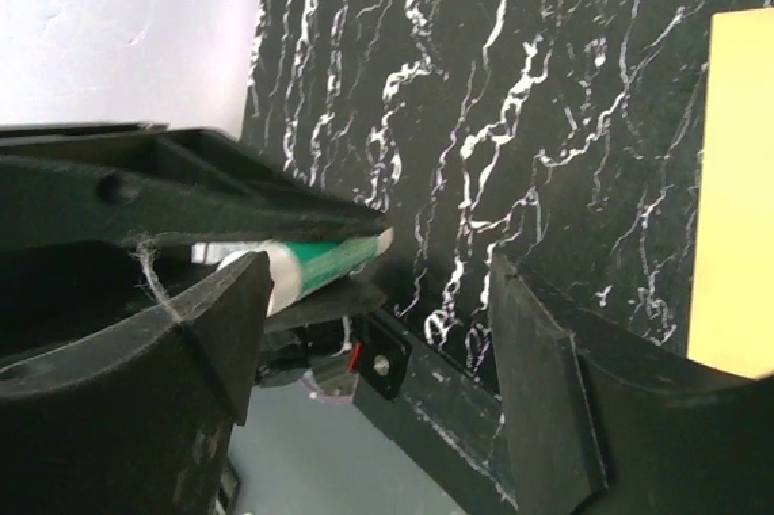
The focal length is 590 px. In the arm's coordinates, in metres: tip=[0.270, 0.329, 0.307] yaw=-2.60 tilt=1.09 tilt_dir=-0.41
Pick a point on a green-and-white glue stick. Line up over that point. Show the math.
Green-and-white glue stick: pixel (307, 263)
Spot straight below the gripper: (746, 201)
Offset right in the image ≈ -0.029 m
Offset up in the image ≈ -0.004 m
Image right, in the arm's axes = (cos(yaw), sin(yaw)) = (cos(-2.60), sin(-2.60)) = (-0.857, -0.516)
Image up, in the arm's axes = (-sin(yaw), cos(yaw)) = (0.516, -0.857)
Move = offset right × image right + offset up × image up = -0.029 × (-0.857, -0.516) + (-0.004) × (0.516, -0.857) = (0.023, 0.018) m
Target = tip + move = (0.270, 0.329) + (0.023, 0.018) = (0.293, 0.347) m
Distance to move = √(0.023² + 0.018²) = 0.029 m
Lined up before the move (within 0.02 m)? 0.029 ≥ 0.02, so no
